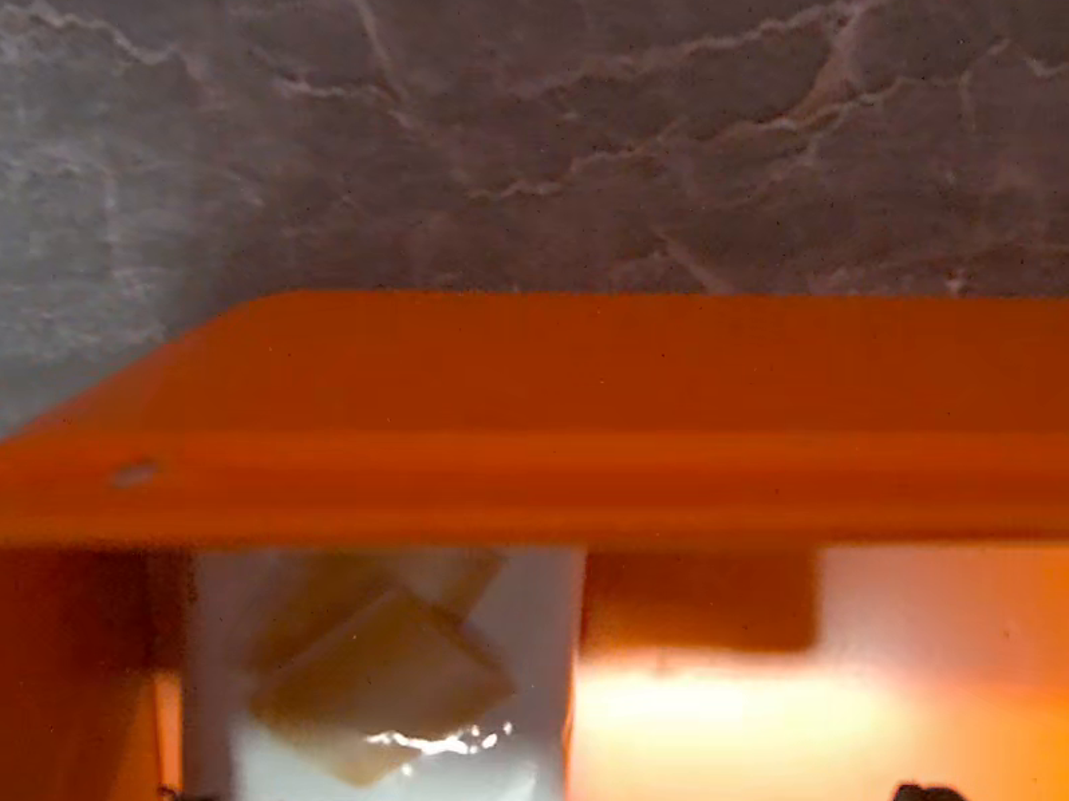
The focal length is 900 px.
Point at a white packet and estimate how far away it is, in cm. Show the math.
Position in the image: (378, 671)
Edge pixels: (187, 767), (563, 787)
Apparent size = √((563 - 187)² + (787 - 767)²) = 377 px
Actual size ≈ 4.2 cm
Depth = focal length × actual size / apparent size = 900 × 4.2 / 377 = 10.0 cm
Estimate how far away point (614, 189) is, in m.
0.11
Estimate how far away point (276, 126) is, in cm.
10.5
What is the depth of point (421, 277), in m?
0.11
